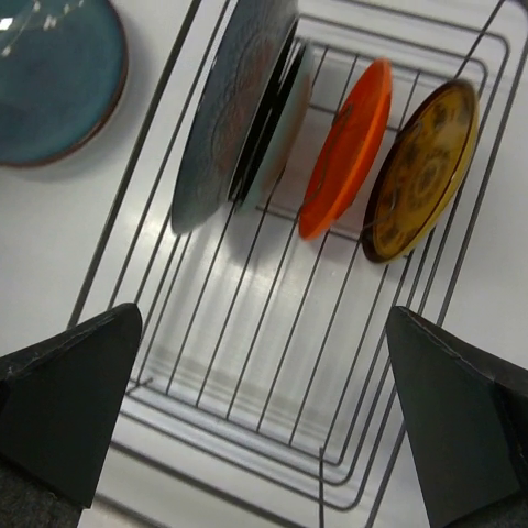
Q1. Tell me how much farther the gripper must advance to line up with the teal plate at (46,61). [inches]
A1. 14.4

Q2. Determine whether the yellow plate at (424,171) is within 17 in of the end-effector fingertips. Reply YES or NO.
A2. YES.

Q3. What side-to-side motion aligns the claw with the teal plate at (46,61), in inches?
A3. left: 9.5

